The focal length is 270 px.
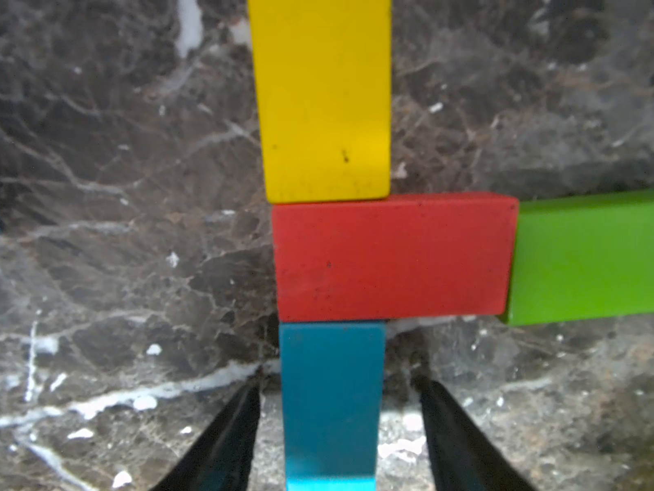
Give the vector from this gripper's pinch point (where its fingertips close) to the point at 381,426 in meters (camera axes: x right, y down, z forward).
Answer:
(0.016, 0.013, 0.004)

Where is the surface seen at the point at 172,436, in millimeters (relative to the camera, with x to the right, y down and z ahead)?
(-55, 64, 103)

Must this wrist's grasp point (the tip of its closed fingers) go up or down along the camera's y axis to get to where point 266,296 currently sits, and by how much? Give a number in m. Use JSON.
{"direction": "up", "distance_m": 0.033}

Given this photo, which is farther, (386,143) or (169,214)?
(169,214)

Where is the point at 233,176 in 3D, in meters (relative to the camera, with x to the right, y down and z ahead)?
(-0.026, -0.018, 0.078)

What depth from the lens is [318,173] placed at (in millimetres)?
63

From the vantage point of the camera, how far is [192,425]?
0.333ft

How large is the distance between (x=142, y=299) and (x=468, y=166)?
105 mm

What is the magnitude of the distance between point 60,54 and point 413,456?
0.522ft

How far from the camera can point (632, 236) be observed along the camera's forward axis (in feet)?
0.215

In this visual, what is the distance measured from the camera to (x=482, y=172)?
3.01 inches

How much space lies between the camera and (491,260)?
67 millimetres

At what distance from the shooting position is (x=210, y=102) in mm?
73

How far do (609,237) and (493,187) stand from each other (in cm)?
2.9

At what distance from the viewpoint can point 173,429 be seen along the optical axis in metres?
0.102

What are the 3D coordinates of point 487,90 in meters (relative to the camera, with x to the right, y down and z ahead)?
(0.043, -0.039, 0.071)

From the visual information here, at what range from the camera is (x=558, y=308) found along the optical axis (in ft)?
0.234

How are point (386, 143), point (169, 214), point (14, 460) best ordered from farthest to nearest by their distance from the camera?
point (14, 460), point (169, 214), point (386, 143)

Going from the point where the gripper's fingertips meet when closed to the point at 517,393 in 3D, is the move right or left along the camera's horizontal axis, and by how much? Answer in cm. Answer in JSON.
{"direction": "right", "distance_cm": 6.3}

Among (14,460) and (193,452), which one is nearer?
(193,452)

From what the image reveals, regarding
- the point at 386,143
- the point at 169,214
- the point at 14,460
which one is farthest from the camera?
the point at 14,460

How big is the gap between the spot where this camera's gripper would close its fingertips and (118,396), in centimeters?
7.5

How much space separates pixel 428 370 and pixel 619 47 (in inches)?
3.97

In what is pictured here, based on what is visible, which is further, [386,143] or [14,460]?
[14,460]

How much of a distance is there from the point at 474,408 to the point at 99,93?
0.147 meters

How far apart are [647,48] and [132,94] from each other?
0.135m

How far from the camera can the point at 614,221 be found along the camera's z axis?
0.065 m
